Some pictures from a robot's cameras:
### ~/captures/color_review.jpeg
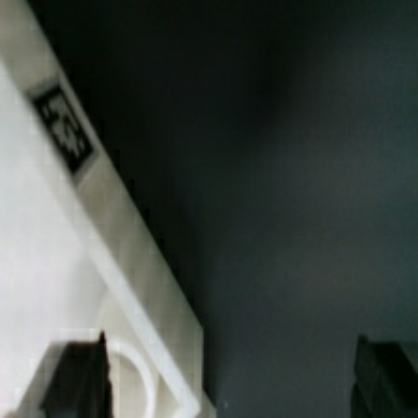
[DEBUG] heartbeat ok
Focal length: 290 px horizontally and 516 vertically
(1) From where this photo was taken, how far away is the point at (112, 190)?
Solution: 13 cm.
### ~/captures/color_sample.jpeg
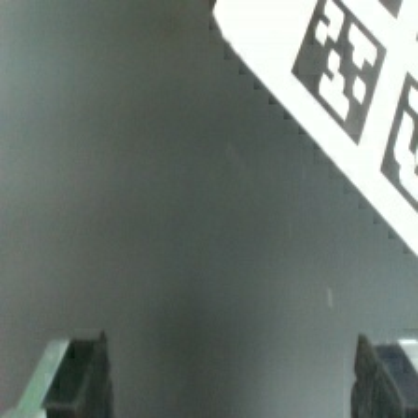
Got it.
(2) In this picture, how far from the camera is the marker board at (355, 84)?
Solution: 19 cm.
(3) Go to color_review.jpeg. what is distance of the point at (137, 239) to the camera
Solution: 13 cm.
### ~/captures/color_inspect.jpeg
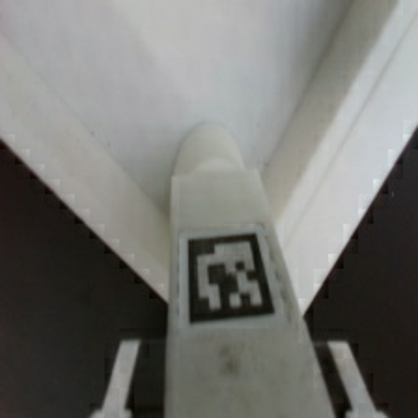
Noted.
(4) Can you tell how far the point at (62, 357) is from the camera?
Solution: 15 cm.
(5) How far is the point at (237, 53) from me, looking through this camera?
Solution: 12 cm.
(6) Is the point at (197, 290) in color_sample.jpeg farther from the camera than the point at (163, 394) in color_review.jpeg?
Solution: Yes.
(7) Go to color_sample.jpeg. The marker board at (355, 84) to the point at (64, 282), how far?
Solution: 18 cm.
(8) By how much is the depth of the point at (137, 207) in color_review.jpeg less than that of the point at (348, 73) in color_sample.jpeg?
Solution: 5 cm.
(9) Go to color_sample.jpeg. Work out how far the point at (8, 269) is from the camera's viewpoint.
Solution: 15 cm.
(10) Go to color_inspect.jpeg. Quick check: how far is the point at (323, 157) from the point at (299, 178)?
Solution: 1 cm.
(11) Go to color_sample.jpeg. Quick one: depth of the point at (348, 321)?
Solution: 16 cm.
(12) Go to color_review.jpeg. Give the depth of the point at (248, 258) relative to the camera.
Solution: 15 cm.
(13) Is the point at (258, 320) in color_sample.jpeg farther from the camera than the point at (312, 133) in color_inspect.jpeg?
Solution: Yes.
